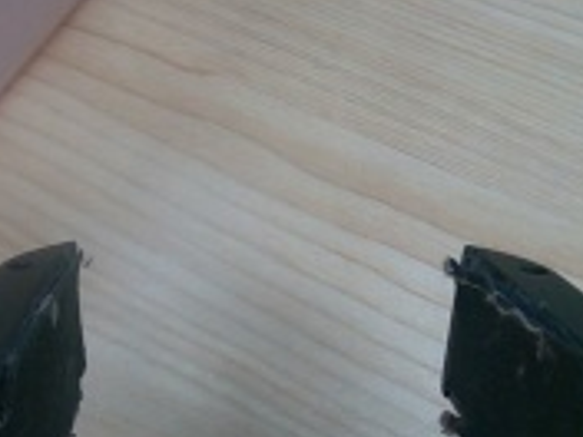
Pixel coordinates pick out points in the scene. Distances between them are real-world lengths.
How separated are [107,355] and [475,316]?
0.286 ft

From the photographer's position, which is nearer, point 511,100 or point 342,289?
point 342,289

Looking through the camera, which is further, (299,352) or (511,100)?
(511,100)

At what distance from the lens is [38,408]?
7.8cm

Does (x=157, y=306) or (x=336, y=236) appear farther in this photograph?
(x=336, y=236)

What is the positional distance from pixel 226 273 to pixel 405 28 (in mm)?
105

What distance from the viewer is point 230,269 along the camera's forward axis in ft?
0.565

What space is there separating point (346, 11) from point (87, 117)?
0.089 metres

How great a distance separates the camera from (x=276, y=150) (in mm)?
195

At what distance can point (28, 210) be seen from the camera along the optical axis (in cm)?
16.9

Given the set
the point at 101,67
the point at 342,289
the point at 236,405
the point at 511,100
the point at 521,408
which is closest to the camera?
the point at 521,408

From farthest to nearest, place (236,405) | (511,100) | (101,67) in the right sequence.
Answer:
1. (511,100)
2. (101,67)
3. (236,405)

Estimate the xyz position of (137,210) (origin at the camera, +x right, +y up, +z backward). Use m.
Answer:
(-0.038, 0.002, -0.176)

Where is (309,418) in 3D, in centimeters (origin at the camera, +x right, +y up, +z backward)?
(0.4, -4.4, -15.6)

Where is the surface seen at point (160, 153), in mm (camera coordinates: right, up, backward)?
(-34, 17, -186)

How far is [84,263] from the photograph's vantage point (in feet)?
0.540

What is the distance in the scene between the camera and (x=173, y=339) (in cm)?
15.9

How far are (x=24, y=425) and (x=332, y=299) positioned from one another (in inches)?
4.23

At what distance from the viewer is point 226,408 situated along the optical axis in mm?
153

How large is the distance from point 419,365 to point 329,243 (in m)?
0.037

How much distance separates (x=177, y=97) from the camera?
0.198 meters

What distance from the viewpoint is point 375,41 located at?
225 mm

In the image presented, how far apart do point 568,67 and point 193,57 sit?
4.50 inches
